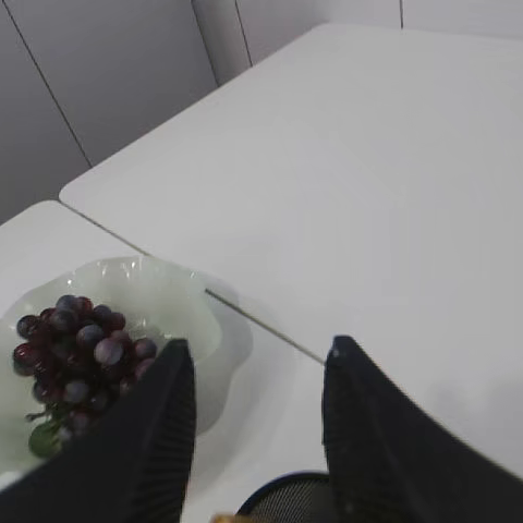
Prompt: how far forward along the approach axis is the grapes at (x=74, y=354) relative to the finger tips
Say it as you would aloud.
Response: Twenty-two centimetres

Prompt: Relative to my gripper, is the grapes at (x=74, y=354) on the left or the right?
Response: Left

